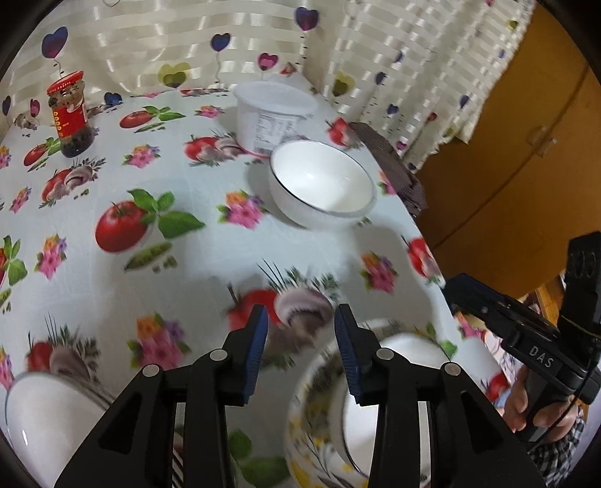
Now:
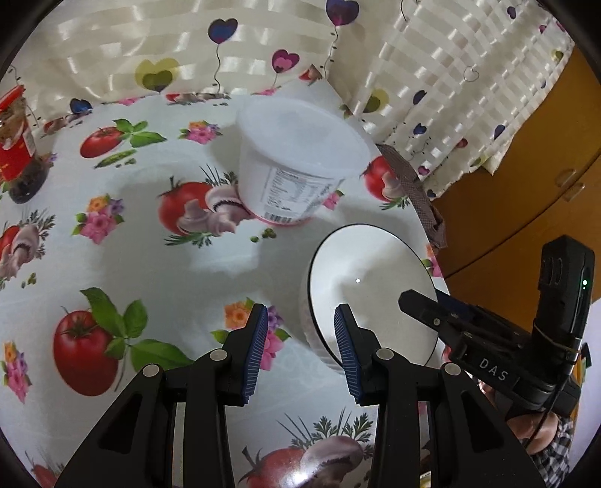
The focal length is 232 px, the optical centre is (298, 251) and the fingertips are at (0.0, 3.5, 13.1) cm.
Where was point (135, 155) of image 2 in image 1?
[164, 125]
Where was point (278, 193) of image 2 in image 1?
[260, 130]
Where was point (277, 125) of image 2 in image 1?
[258, 93]
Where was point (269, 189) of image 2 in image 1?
[255, 129]
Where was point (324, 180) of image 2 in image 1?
[287, 117]
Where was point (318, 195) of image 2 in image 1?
[285, 129]
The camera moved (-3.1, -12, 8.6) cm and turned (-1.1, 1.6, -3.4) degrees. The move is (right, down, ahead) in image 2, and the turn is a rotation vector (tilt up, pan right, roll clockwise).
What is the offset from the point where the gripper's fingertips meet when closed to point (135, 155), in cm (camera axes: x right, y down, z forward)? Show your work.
Same point in image 1: (164, 125)
Lens distortion: too large to triangulate
Estimated depth ≈ 19.8 cm
Right of the camera ≈ -18.7 cm
Down from the camera ≈ -11.0 cm
From the fingertips = (right, down, depth) - fingertips = (-18.7, -11.0, 19.8) - (0.0, 3.5, 13.1) = (-18.7, -14.5, 6.7) cm
Would the fingertips close on that exact spot? no
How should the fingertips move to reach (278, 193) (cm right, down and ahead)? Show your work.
Same point in image 1: (260, 130)
Lens distortion: too large to triangulate
Estimated depth ≈ 17.8 cm
Right of the camera ≈ -1.6 cm
Down from the camera ≈ -4.6 cm
From the fingertips = (right, down, depth) - fingertips = (-1.6, -4.6, 17.8) - (0.0, 3.5, 13.1) = (-1.6, -8.1, 4.7) cm
Would the fingertips close on that exact spot? no
